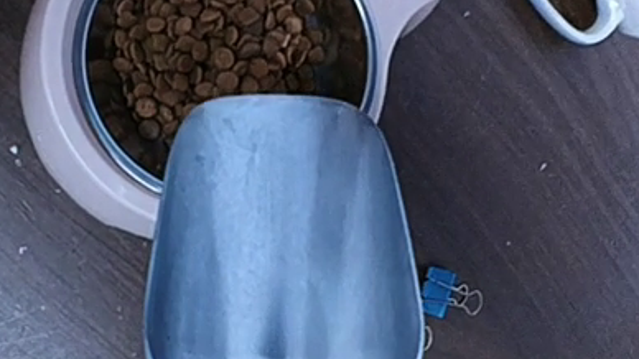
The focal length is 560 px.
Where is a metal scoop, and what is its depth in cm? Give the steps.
Location: (287, 321)
Edges: (147, 341), (422, 341)
Apparent span = 422 − 147 = 275 px
Real span ≈ 5.6 cm
Depth = focal length × real span / apparent span = 560 × 5.6 / 275 = 11.4 cm
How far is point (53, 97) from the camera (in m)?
0.185
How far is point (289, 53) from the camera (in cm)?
23.0
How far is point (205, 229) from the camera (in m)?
0.129
